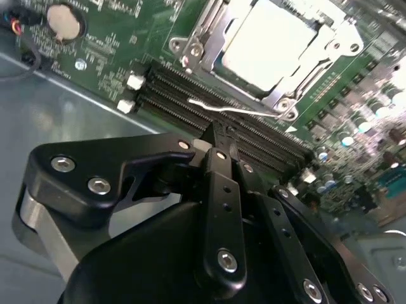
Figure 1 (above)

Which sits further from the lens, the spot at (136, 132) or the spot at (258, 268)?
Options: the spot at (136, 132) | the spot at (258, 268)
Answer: the spot at (136, 132)
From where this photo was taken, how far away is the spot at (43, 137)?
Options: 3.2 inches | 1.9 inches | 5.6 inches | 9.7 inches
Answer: 5.6 inches
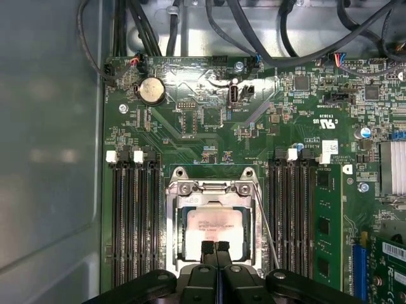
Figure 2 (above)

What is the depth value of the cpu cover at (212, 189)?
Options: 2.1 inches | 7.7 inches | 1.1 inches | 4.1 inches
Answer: 7.7 inches
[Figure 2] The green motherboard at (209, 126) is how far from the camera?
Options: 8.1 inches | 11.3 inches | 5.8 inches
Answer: 8.1 inches
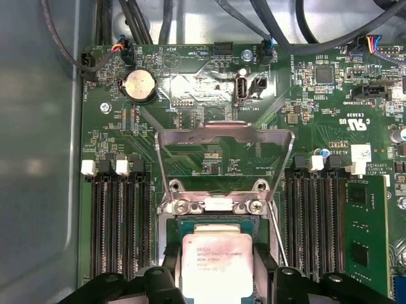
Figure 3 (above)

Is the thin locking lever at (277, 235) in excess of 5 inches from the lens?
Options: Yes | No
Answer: Yes
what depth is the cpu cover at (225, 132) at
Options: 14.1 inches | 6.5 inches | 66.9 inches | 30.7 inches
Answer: 6.5 inches
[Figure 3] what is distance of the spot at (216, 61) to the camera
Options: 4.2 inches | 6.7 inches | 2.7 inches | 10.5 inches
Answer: 6.7 inches
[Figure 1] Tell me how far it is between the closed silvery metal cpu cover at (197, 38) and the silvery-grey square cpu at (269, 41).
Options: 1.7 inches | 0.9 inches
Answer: 1.7 inches
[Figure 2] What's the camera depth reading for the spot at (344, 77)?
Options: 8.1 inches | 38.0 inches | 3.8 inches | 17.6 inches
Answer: 8.1 inches
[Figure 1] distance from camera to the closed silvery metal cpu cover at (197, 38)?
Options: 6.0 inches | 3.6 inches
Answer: 6.0 inches
